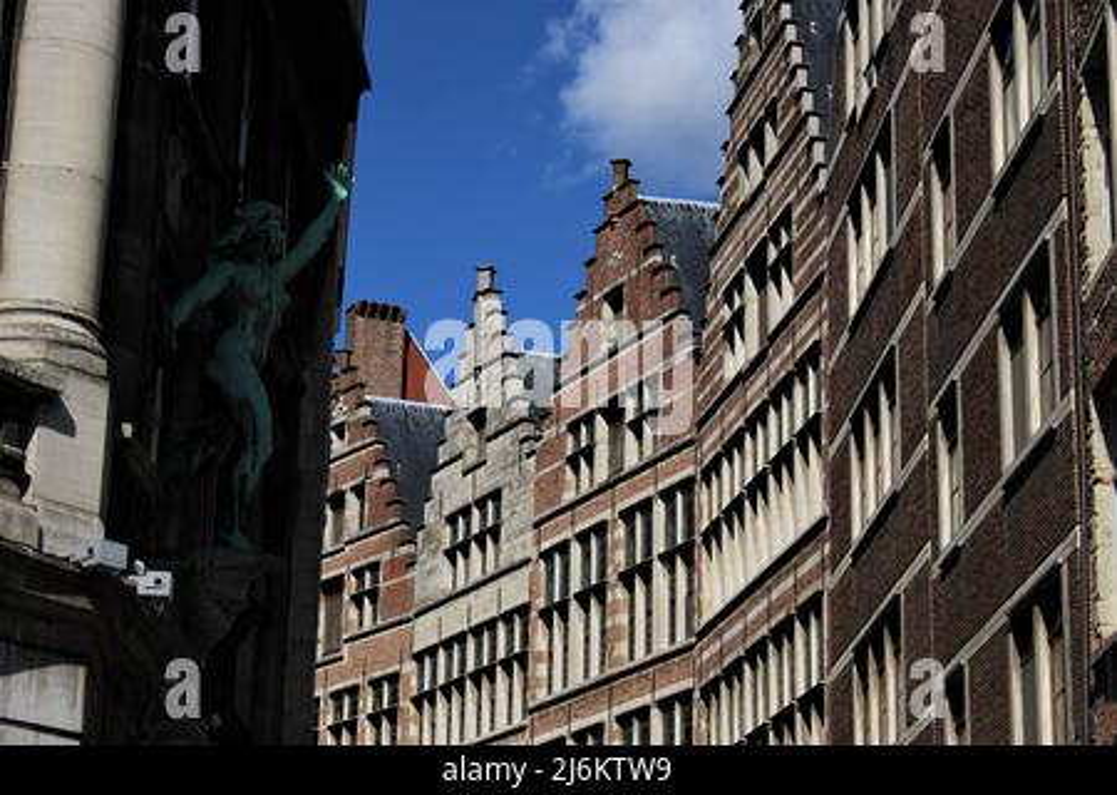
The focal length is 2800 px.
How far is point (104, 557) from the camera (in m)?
14.422
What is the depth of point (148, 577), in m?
15.289
